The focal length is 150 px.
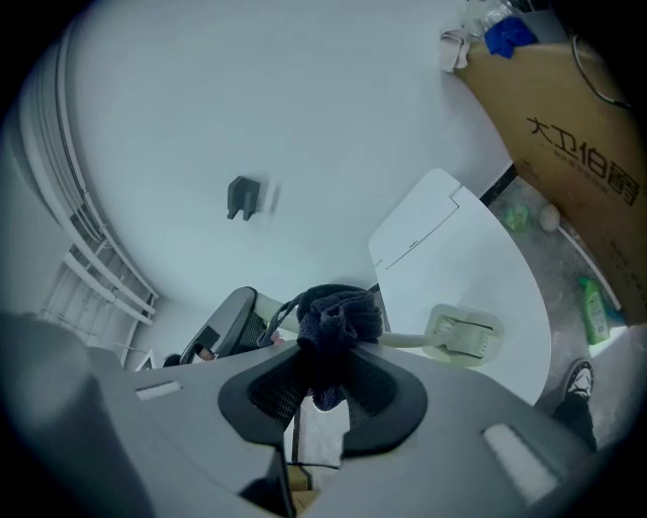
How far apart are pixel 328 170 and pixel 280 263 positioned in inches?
26.15

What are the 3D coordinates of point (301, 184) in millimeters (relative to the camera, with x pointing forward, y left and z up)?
(581, 88, 319)

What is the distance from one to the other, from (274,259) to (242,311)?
0.866 metres

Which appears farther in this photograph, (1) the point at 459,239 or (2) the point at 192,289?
(2) the point at 192,289

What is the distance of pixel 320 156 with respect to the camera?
0.489 m

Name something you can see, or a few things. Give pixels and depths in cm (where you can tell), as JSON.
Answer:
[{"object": "bunched dark blue cloth", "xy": [339, 312], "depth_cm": 9.8}, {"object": "white bench", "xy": [475, 253]}]

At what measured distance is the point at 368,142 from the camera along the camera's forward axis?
437 mm

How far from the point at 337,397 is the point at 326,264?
90.1cm

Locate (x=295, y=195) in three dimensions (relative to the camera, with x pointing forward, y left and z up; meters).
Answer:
(0.623, 0.120, 0.288)

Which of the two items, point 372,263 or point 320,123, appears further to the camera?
point 372,263

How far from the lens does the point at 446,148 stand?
40.1 centimetres

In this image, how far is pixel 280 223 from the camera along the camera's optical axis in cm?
73.8

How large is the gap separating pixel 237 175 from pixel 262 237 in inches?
14.07

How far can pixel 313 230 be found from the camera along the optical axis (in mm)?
770

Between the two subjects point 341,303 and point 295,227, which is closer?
point 341,303

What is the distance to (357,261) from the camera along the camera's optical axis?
3.130 ft

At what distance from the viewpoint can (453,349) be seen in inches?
6.89

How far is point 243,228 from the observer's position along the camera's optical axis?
766 mm
